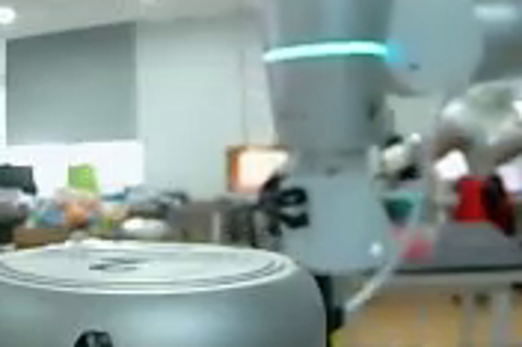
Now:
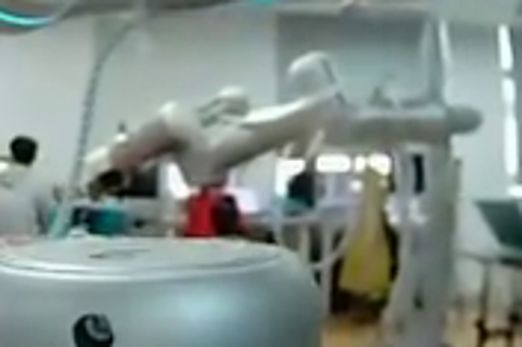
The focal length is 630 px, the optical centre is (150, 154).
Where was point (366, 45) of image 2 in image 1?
out of view
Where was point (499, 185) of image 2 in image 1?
out of view
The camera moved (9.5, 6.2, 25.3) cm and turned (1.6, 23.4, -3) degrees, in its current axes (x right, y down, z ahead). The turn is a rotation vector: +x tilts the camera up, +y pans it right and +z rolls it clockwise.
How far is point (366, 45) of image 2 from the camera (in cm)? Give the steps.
In image 1: out of view, so can't triangulate
Depth by eye: about 516.7 cm
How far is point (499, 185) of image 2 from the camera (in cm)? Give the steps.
In image 1: out of view, so can't triangulate
Depth by eye: about 525.3 cm
